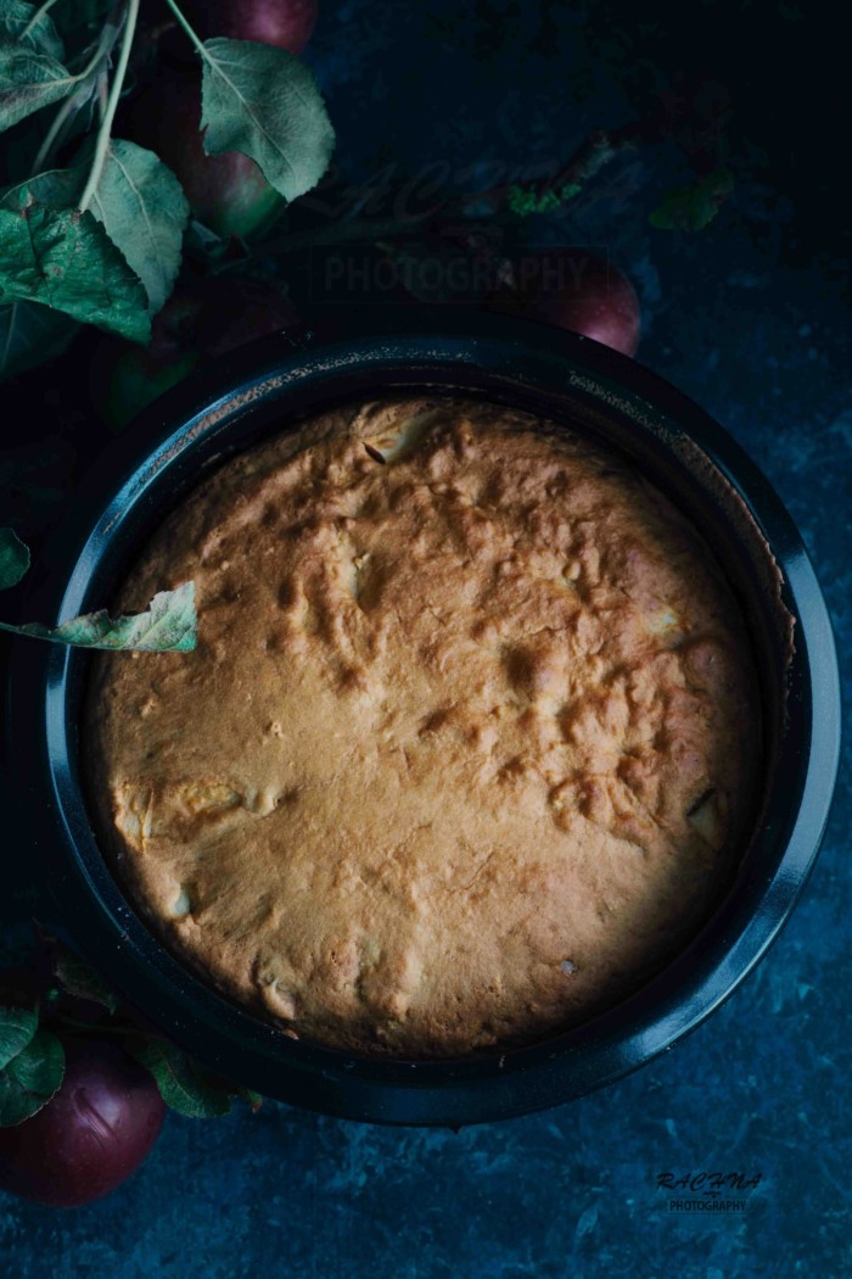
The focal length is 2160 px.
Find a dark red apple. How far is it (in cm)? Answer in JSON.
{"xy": [197, 171], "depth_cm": 75.2}
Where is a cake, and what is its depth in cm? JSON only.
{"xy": [431, 733], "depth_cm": 65.7}
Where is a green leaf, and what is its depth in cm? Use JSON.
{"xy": [125, 210], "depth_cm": 73.4}
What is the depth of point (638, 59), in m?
0.800
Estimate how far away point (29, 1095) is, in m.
0.712
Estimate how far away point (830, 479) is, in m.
0.789
